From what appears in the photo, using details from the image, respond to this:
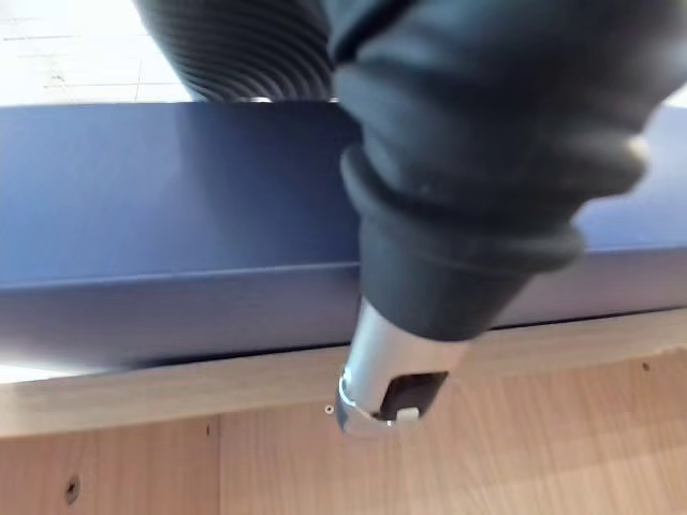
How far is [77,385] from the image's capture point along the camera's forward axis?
0.107m

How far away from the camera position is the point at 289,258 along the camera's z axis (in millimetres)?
73

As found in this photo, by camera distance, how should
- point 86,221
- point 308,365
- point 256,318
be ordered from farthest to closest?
point 308,365, point 256,318, point 86,221

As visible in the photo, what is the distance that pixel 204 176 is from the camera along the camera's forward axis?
8.0 centimetres

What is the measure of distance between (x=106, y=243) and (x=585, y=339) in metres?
0.155

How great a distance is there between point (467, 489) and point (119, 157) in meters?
0.390

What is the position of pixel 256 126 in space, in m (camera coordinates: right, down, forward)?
(-0.025, -0.036, 0.083)

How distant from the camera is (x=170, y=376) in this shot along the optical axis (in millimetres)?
109

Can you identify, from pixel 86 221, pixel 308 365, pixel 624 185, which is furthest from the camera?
pixel 308 365

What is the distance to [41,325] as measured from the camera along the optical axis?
8.4 cm

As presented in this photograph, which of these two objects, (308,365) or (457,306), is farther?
(308,365)

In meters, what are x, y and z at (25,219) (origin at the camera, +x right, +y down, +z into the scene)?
(-0.073, -0.011, 0.072)

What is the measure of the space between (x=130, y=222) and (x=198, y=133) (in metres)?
0.027

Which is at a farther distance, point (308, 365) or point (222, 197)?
point (308, 365)

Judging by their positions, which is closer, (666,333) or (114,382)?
(114,382)

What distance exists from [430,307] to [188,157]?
68 mm

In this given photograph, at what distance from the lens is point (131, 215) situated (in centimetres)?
7.5

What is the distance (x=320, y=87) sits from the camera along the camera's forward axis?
0.085m

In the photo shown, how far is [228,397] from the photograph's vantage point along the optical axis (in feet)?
0.354

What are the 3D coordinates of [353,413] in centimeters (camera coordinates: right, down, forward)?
(0.0, 4.8, 10.7)

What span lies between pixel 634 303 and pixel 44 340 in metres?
0.197

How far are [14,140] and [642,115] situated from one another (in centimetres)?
12.6

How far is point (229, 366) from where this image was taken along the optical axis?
0.368 ft
